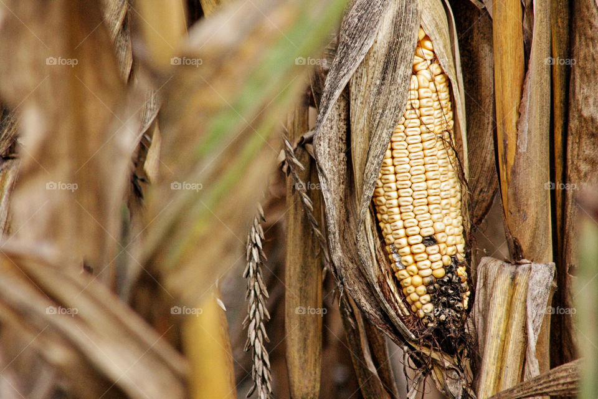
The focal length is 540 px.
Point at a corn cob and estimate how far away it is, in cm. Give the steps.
Pixel: (425, 197)
Opposite edges: (420, 28), (430, 325)
Apparent size = √((430 − 420)² + (325 − 28)²) = 297 px
Real size ≈ 16.5 cm
Depth = focal length × real size / apparent size = 540 × 16.5 / 297 = 30.0 cm
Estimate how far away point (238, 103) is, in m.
0.268
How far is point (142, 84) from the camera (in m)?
0.297
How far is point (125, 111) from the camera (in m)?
0.299
